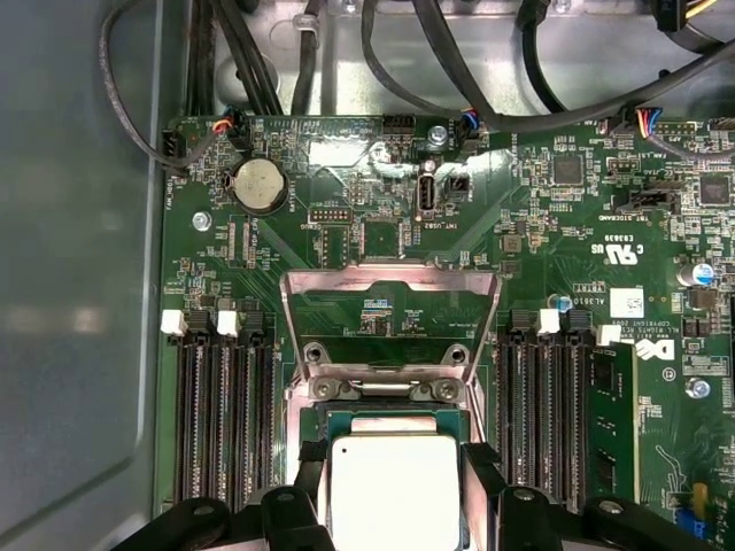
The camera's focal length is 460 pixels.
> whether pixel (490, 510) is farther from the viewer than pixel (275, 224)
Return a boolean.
false
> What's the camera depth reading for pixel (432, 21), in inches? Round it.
5 in
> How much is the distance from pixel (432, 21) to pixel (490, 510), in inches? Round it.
5 in
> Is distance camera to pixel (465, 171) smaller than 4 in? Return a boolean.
false
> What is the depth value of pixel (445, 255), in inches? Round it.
7 in
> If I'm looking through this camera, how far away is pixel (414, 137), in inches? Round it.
7 in
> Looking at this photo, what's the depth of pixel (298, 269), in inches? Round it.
7 in
